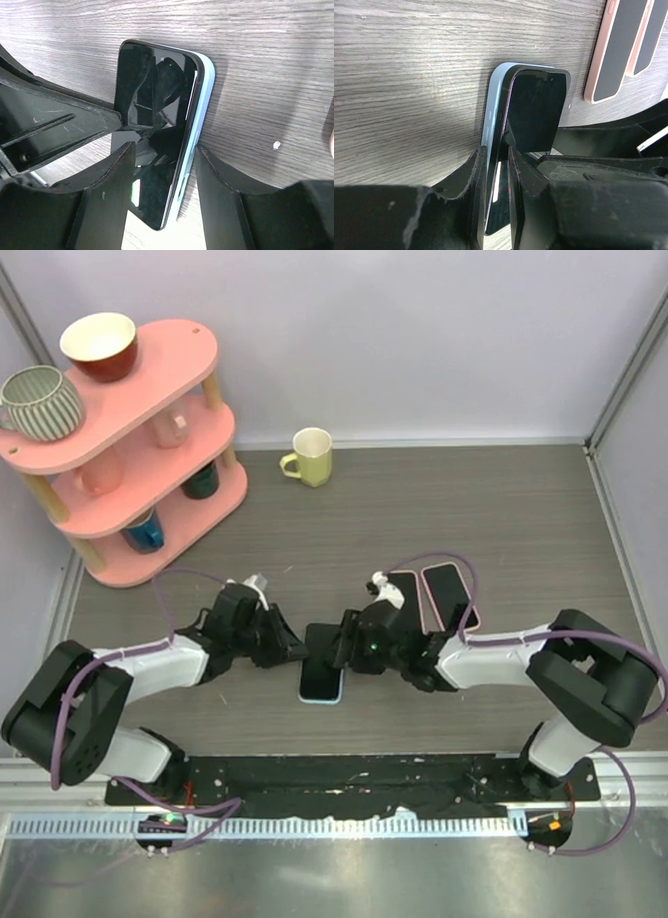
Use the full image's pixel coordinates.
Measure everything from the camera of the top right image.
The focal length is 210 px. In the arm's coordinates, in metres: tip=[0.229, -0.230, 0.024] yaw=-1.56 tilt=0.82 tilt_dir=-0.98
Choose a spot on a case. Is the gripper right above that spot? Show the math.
Case: at (493, 104)
Going straight down, the gripper lands at: (496, 150)
Error right in the image ≈ -0.001 m
Error up in the image ≈ 0.036 m
Image right, in the arm's axes = (cos(yaw), sin(yaw)) = (cos(-1.56), sin(-1.56)) = (0.011, -1.000)
Image up, in the arm's axes = (-sin(yaw), cos(yaw)) = (1.000, 0.011)
Move = error right × image right + error up × image up = -0.001 × (0.011, -1.000) + 0.036 × (1.000, 0.011) = (0.036, 0.001) m
New position = tip + move = (0.229, -0.230) + (0.036, 0.001) = (0.265, -0.229) m
Length of the move = √(0.036² + 0.001²) = 0.036 m
Lined up (within 0.02 m)? 0.036 ≥ 0.02, so no
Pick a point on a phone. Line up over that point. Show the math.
Phone: at (536, 109)
Going straight down, the gripper lands at: (496, 150)
Error right in the image ≈ 0.031 m
Error up in the image ≈ 0.028 m
Image right, in the arm's axes = (cos(yaw), sin(yaw)) = (cos(-1.56), sin(-1.56)) = (0.011, -1.000)
Image up, in the arm's axes = (-sin(yaw), cos(yaw)) = (1.000, 0.011)
Move = error right × image right + error up × image up = 0.031 × (0.011, -1.000) + 0.028 × (1.000, 0.011) = (0.028, -0.031) m
New position = tip + move = (0.229, -0.230) + (0.028, -0.031) = (0.257, -0.261) m
Length of the move = √(0.028² + (-0.031)²) = 0.042 m
Lined up to begin with (within 0.02 m)? 0.042 ≥ 0.02, so no
